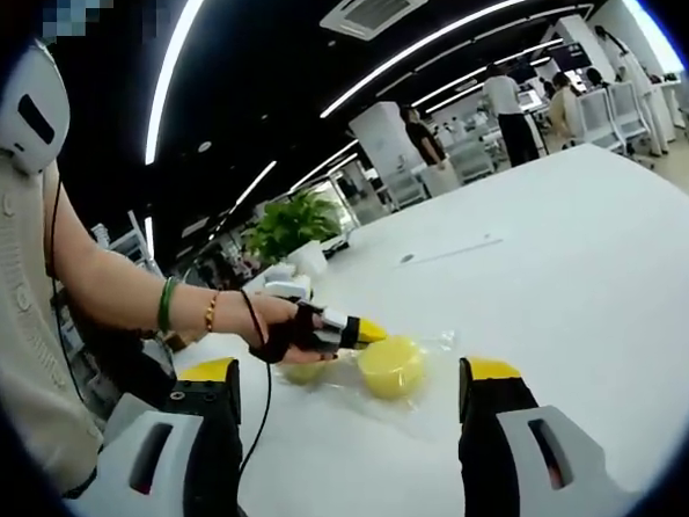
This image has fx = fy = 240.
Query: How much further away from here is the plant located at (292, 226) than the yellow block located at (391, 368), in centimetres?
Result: around 61.8 centimetres
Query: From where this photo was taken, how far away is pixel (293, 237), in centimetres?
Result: around 86.3 centimetres
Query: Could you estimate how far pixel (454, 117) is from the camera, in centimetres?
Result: around 477.1 centimetres
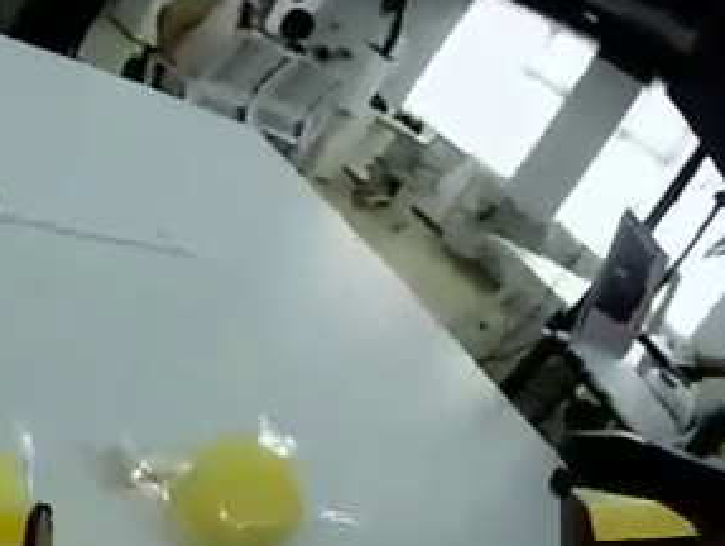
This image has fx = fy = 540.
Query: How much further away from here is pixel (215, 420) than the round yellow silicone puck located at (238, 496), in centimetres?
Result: around 9.4 centimetres
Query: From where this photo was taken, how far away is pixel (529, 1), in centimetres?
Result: around 508.5 centimetres
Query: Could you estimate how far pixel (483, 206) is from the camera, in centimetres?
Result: around 492.7 centimetres
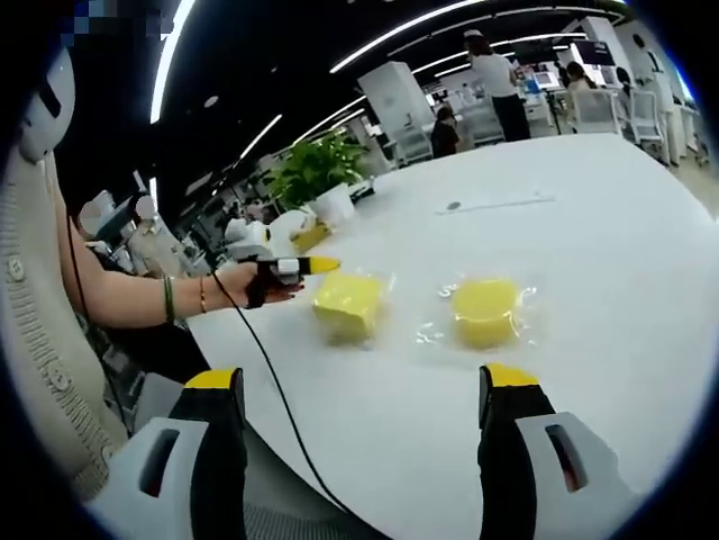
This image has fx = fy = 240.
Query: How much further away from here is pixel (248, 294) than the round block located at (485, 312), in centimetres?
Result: around 12.9 centimetres
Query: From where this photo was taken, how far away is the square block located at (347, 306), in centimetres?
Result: around 34.3 centimetres
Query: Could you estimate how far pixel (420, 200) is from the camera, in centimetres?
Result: around 66.9 centimetres
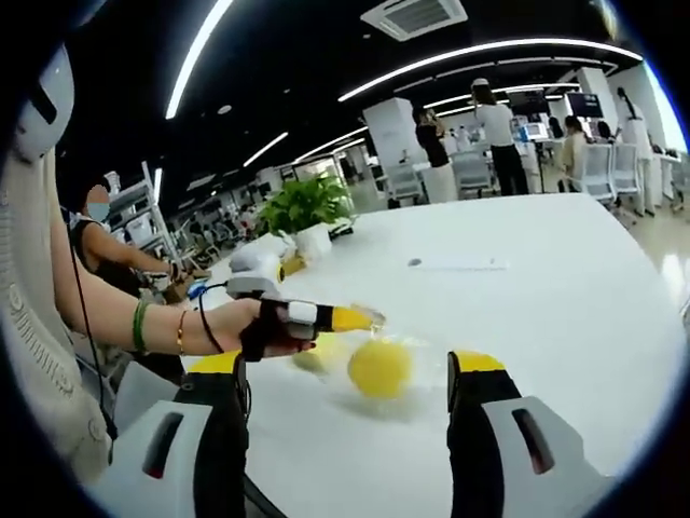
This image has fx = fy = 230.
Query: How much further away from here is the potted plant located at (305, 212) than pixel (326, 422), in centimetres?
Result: around 56.5 centimetres
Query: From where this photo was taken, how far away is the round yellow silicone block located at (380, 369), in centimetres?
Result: around 23.6 centimetres
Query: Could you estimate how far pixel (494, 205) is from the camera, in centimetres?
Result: around 77.1 centimetres
